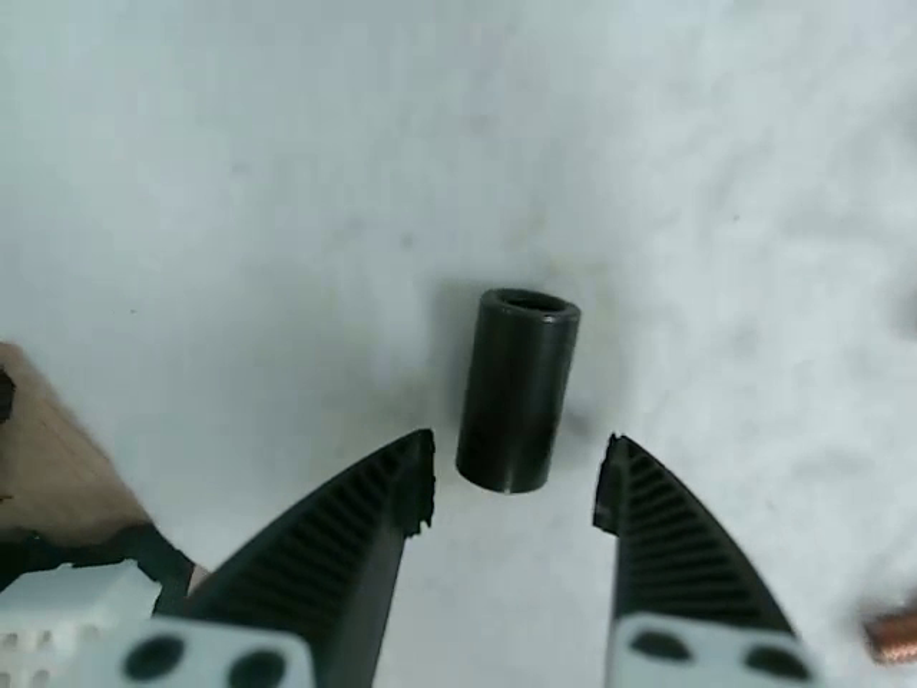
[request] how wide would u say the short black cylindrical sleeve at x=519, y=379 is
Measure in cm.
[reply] ~1.7 centimeters
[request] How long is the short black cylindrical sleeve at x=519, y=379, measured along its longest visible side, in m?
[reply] ~0.036 meters
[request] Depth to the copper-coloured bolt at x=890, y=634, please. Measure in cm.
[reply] ~12.6 centimeters
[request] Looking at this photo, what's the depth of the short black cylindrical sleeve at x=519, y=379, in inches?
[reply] ~4.2 inches
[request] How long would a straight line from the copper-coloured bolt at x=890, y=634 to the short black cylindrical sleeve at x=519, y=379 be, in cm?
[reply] ~9.2 centimeters
